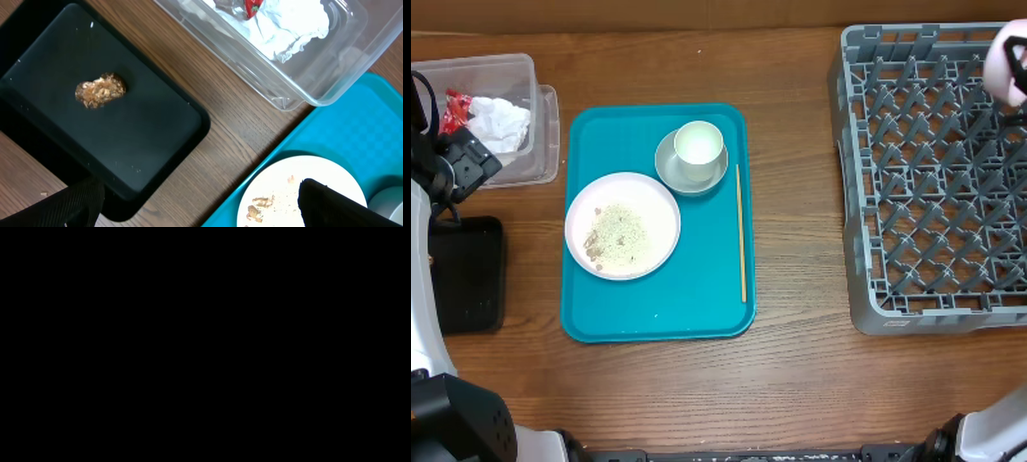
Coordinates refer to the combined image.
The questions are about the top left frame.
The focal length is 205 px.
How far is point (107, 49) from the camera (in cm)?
29.1
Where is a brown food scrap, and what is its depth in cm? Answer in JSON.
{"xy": [99, 91], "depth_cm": 27.2}
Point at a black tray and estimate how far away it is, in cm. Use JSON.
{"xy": [132, 138], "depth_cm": 29.7}
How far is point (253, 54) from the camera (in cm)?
19.8
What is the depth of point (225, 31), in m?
0.210
